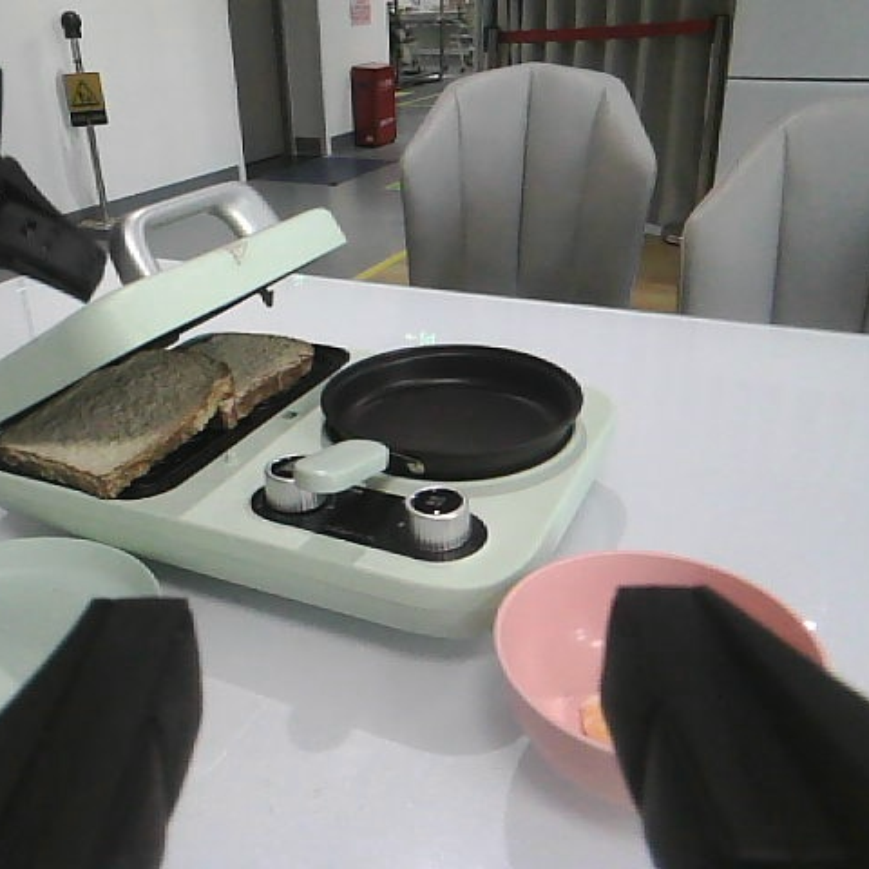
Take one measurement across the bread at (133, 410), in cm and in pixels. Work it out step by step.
True size ~ 13.5 cm
Opposite edges: (40, 477), (210, 357)
Size in the image = sqrt((210 - 40)**2 + (477 - 357)**2) = 208 px
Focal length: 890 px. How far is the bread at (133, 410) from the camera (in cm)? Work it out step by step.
Depth = focal length * true size / size in the image = 890 * 13.5 / 208 = 57.8 cm
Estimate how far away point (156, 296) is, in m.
0.48
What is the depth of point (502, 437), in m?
0.55
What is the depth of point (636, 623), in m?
0.10
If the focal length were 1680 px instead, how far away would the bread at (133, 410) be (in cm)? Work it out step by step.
Depth = focal length * true size / size in the image = 1680 * 13.5 / 208 = 109.0 cm
